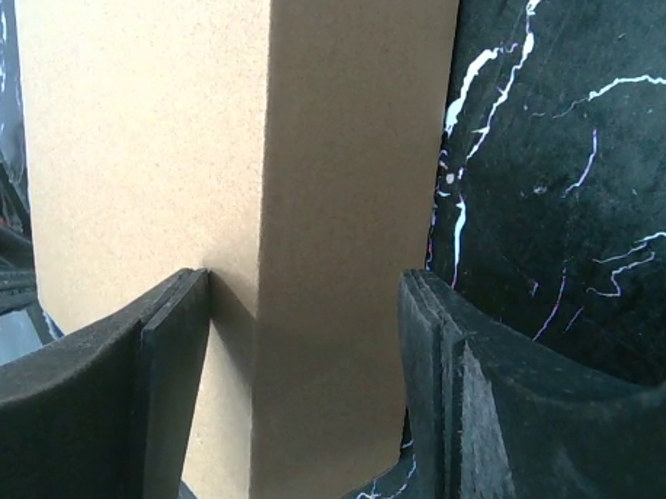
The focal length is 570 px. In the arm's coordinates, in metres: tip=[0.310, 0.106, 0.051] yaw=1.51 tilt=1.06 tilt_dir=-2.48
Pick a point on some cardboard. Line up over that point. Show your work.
Cardboard: pixel (236, 26)
Where the gripper would land: (304, 279)
Offset right in the image: about 0.002 m
Offset up in the image: about 0.061 m
Image right, in the arm's axes = (cos(yaw), sin(yaw)) = (cos(1.51), sin(1.51)) = (0.061, 0.998)
Image up, in the arm's axes = (-sin(yaw), cos(yaw)) = (-0.998, 0.061)
Move = offset right * image right + offset up * image up = 0.002 * (0.061, 0.998) + 0.061 * (-0.998, 0.061) = (-0.061, 0.006) m
Goal = tip + move = (0.310, 0.106) + (-0.061, 0.006) = (0.249, 0.112) m
Length of the move = sqrt((-0.061)^2 + 0.006^2) = 0.061 m
Already lined up (within 0.02 m)? 0.061 >= 0.02, so no
